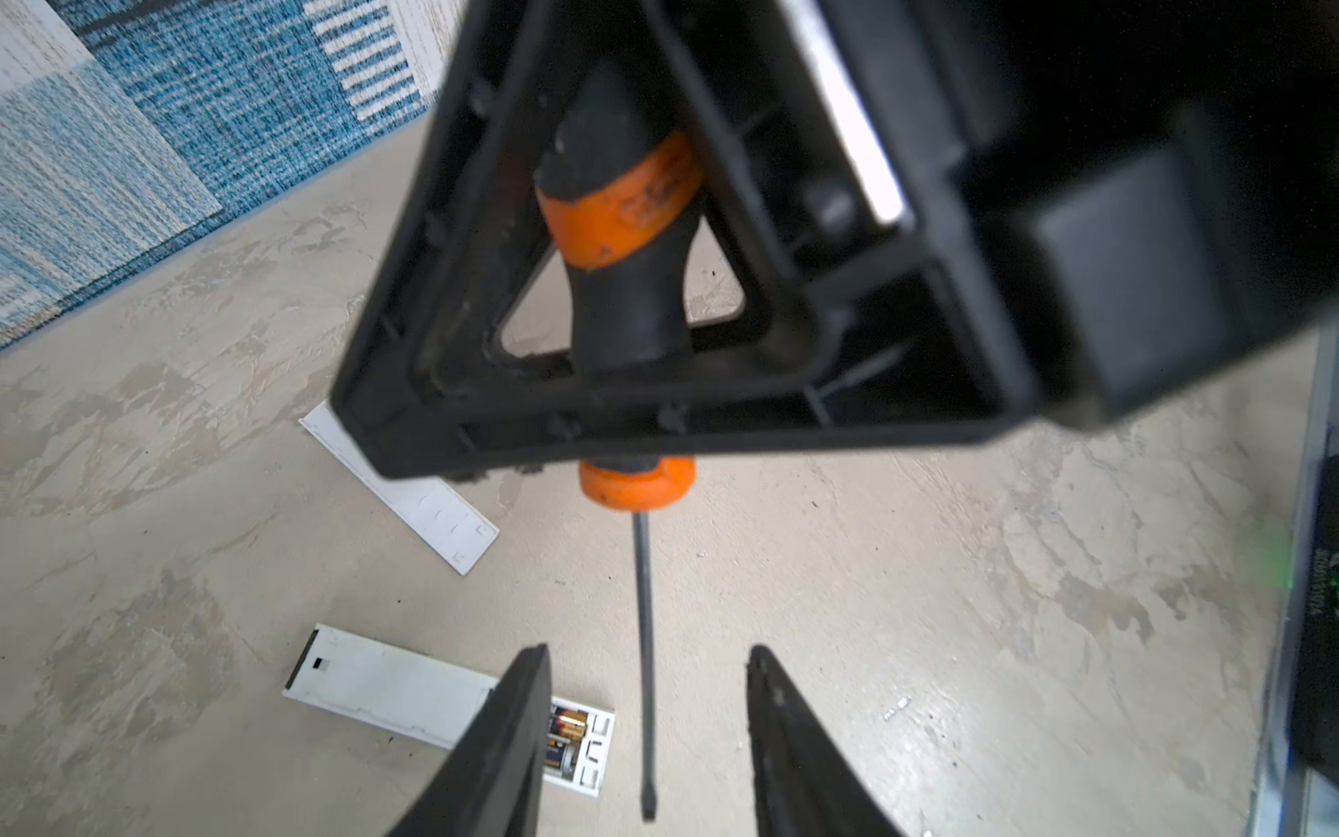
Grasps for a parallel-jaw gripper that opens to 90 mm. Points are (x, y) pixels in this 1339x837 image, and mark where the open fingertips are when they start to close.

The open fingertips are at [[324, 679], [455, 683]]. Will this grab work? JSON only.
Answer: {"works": false, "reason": "too_narrow"}

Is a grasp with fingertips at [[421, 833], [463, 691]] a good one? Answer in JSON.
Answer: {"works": false, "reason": "finger_hits_object"}

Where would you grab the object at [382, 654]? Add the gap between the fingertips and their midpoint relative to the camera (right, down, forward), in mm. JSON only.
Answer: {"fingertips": [[372, 750], [423, 626]], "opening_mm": 52, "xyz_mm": [-120, 130, 231]}

